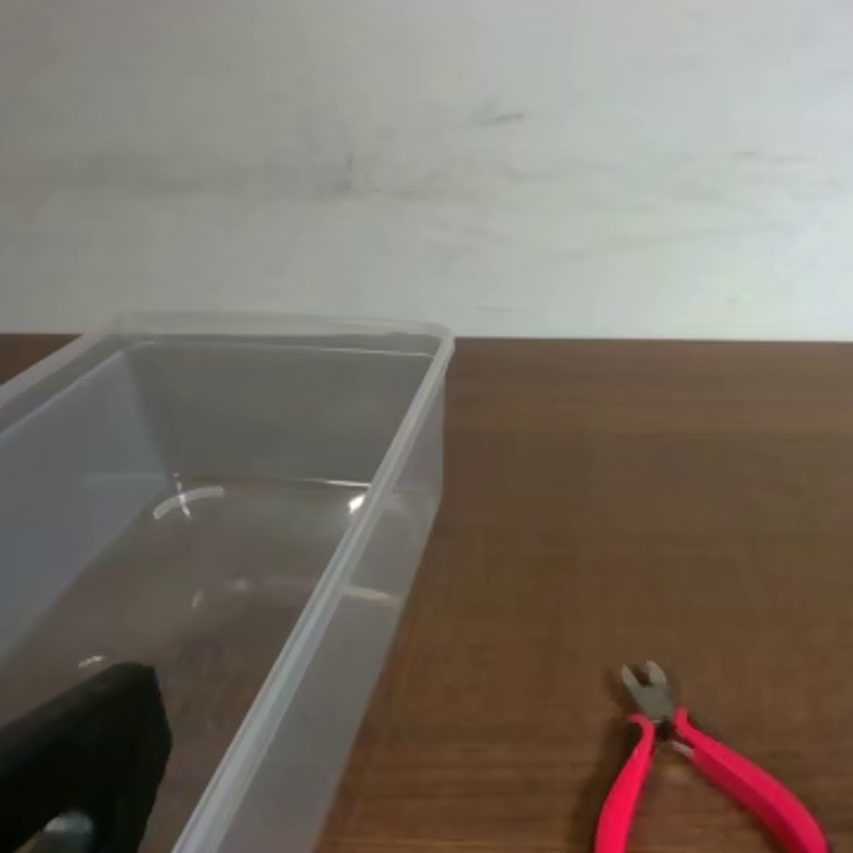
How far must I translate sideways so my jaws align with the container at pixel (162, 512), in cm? Left: 20.6 cm
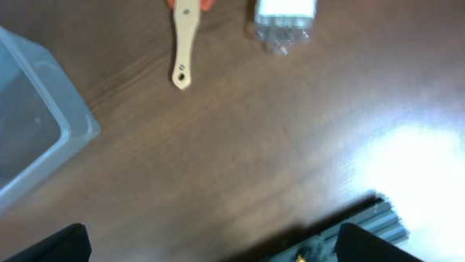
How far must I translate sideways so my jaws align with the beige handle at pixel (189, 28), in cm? Left: 2.9 cm
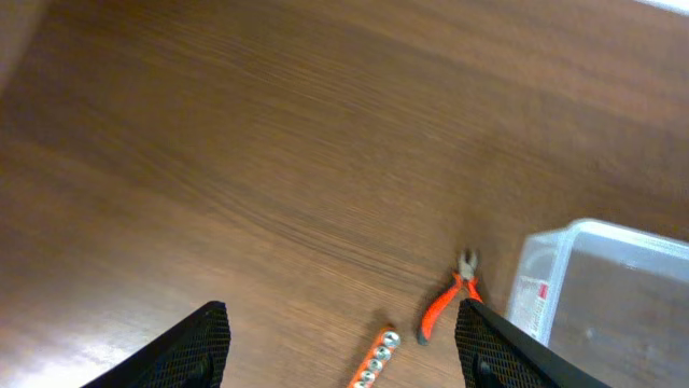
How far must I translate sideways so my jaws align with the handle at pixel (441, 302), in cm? Right: 10.2 cm
